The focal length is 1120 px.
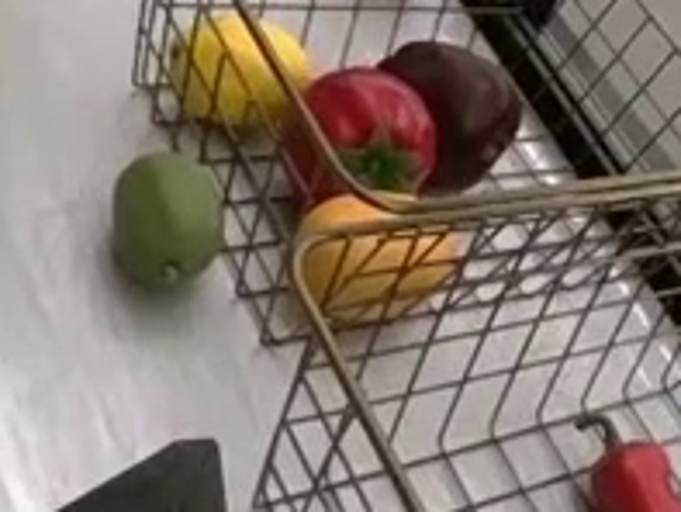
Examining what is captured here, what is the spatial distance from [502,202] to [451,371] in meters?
0.135

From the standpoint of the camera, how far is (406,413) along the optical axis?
0.490m

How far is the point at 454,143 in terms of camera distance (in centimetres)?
54.4

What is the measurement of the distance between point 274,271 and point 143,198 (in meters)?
0.077

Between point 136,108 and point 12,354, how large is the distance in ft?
0.527

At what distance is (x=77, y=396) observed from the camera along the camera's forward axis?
0.436m

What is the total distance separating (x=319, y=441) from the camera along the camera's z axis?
1.524 feet

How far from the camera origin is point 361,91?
0.505 m

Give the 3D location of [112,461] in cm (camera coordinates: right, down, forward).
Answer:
(-8.5, 7.7, 42.2)

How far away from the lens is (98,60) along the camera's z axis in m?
0.564

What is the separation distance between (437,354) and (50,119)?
0.208 m

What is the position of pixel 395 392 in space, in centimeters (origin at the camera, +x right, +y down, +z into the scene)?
(2.5, 6.1, 49.5)

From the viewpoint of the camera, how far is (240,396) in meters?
0.463

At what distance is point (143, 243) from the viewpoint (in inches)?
18.33

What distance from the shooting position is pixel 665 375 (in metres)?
0.568

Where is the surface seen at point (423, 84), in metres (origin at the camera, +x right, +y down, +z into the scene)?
(0.041, -0.083, 0.546)

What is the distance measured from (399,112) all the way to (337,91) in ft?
0.096

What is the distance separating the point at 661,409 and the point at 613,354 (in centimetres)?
3.7
